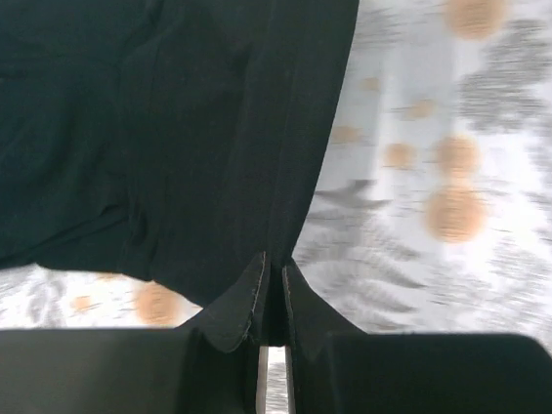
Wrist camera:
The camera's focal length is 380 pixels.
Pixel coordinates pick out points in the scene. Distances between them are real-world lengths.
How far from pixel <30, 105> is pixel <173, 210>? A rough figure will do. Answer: 16 cm
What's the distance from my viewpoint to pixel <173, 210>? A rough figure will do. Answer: 30 cm
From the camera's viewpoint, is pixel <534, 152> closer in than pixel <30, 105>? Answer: yes
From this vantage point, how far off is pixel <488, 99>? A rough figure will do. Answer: 27 cm
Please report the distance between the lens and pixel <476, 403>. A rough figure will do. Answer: 3 cm
